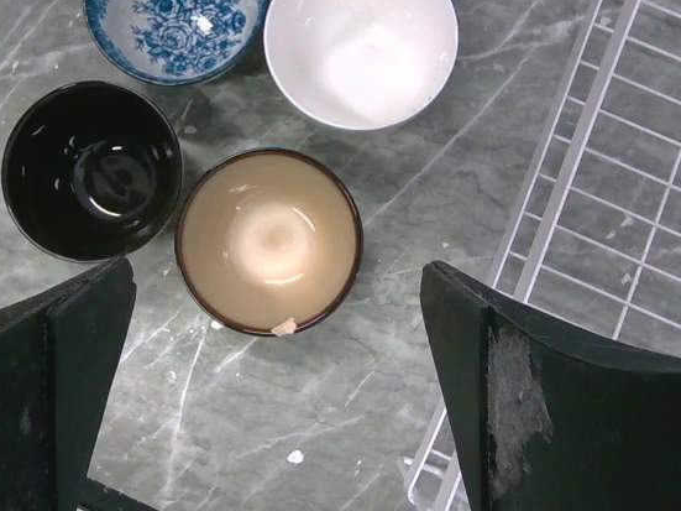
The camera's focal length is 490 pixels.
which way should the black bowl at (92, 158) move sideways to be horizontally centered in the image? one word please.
Right
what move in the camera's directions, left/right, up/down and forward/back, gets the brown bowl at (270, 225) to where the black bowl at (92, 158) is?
12.6cm left, 4.7cm up, 0.4cm back
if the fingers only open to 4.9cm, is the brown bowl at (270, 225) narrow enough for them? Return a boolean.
False
